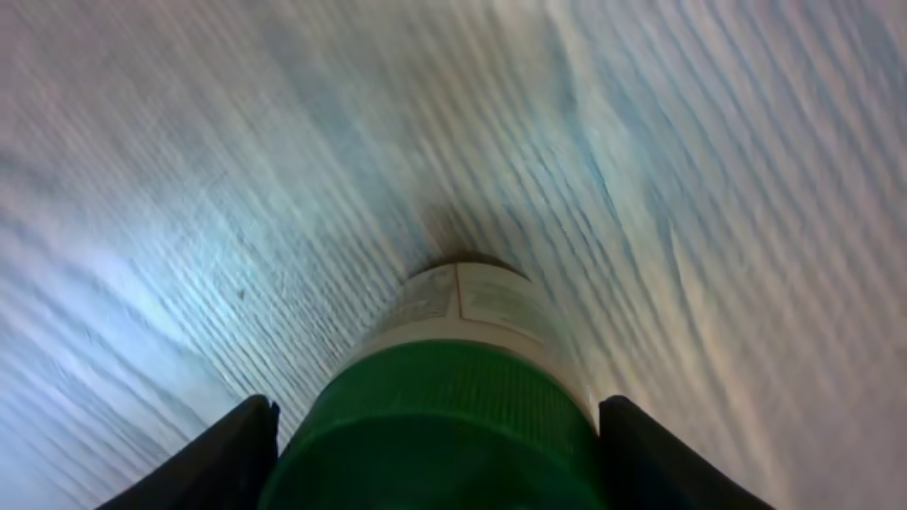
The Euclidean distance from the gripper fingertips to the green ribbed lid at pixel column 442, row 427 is 3 centimetres.
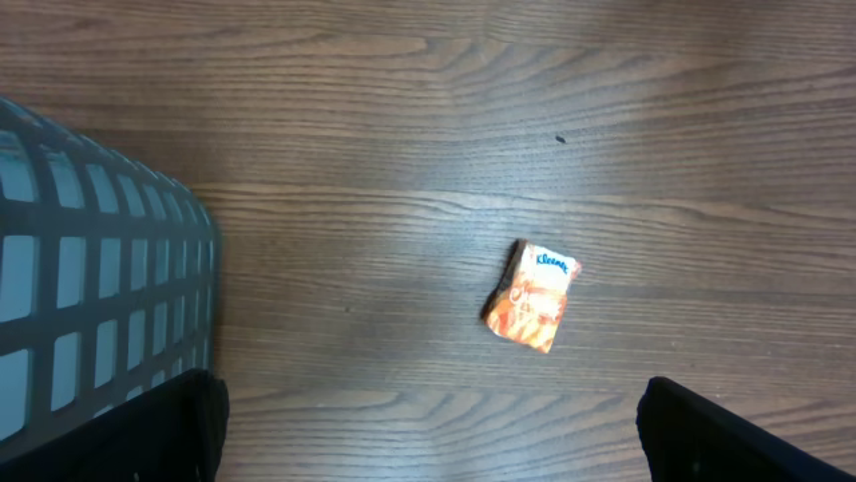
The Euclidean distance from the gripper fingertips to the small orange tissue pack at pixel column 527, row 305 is 24 centimetres.
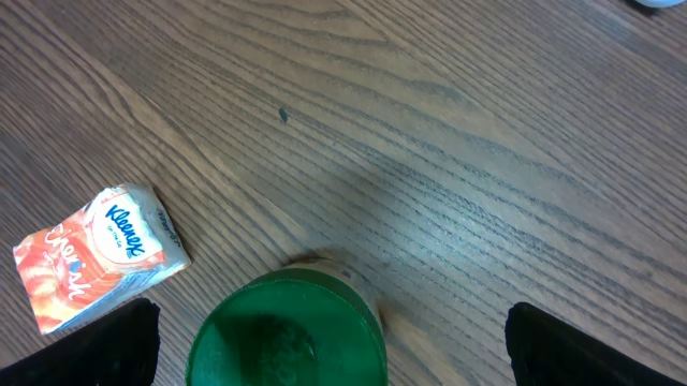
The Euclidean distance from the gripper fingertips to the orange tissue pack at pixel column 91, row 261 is 14 centimetres.
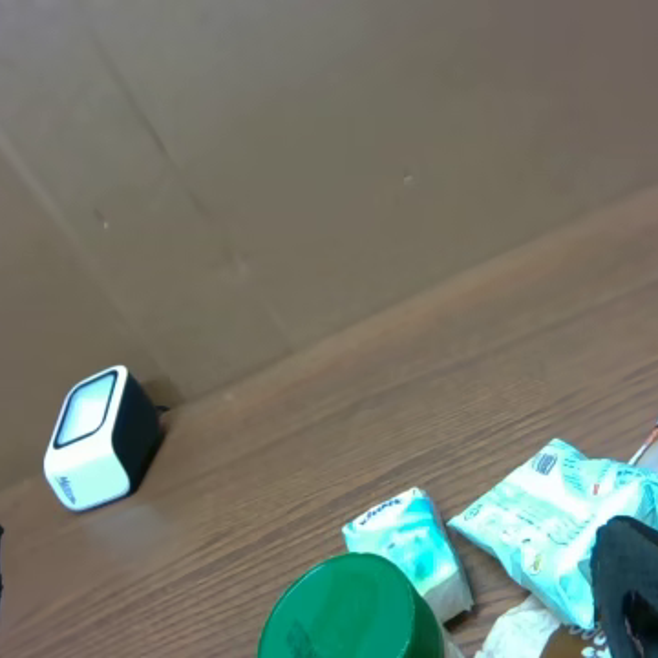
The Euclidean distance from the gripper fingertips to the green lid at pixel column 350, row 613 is 14 centimetres.
